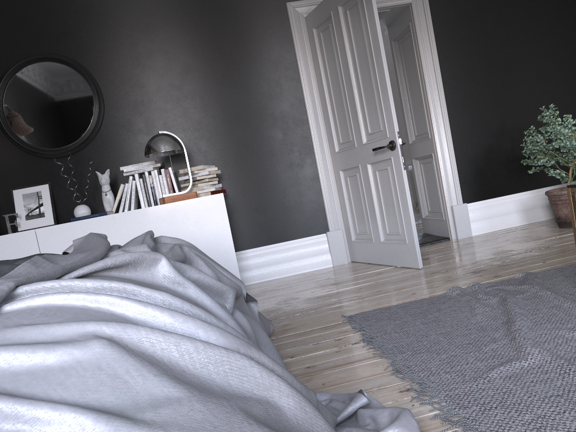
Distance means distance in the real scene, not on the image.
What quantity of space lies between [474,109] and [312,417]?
15.0 ft

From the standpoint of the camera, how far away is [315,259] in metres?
4.80

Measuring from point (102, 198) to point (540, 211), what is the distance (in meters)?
4.25

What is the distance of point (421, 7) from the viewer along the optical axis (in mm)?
4869

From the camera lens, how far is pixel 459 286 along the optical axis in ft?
10.3

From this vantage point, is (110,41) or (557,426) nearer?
(557,426)

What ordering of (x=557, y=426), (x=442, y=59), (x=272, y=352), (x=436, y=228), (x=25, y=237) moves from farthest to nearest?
(x=436, y=228) > (x=442, y=59) > (x=25, y=237) > (x=272, y=352) > (x=557, y=426)

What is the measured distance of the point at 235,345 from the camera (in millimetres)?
1101

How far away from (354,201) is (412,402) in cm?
303

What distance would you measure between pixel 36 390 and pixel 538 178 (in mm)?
5298

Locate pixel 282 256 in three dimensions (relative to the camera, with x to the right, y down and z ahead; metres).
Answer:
(-0.05, 0.29, 4.77)

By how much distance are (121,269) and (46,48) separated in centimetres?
373

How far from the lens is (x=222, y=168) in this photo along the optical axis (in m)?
4.68

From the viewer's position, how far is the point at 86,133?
4.46 metres

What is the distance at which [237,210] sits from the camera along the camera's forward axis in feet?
15.5

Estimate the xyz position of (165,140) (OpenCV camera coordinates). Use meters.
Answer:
(-0.97, -0.68, 3.94)

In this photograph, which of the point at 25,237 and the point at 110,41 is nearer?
the point at 25,237

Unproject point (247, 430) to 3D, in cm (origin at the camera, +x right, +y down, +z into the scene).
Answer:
(-7, 36, 88)

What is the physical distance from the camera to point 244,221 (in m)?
4.72

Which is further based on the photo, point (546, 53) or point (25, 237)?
point (546, 53)

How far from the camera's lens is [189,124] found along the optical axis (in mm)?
4618

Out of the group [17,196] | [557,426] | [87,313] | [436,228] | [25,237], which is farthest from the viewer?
[436,228]

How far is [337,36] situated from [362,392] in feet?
11.0
